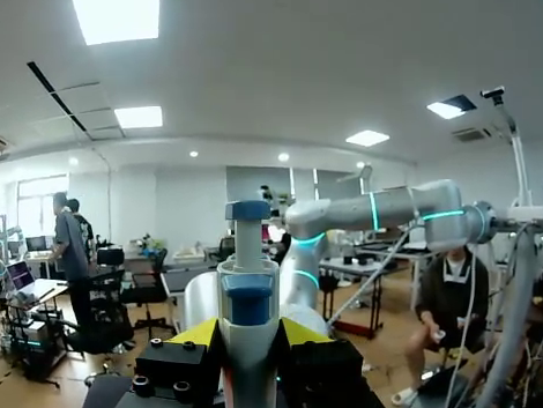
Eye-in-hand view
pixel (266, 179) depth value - 5.91 meters
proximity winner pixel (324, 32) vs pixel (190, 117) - Pixel (324, 32)
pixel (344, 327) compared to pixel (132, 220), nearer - Pixel (344, 327)
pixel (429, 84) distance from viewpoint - 2.17 meters
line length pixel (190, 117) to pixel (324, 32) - 2.10 meters
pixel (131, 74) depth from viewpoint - 1.79 meters
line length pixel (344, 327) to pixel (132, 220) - 4.36 meters
